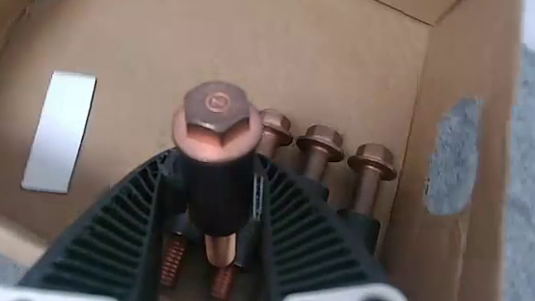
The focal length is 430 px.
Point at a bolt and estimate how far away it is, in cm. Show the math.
Pixel: (373, 159)
Edge pixels: (370, 144), (375, 201)
Span in the image = √((375 - 370)² + (201 - 144)²) = 57 px
Actual span ≈ 2.4 cm
Depth = focal length · actual span / span in the image = 430 · 2.4 / 57 = 18.1 cm
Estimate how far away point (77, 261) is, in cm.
8.4
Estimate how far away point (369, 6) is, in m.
0.25
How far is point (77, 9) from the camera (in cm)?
20.9
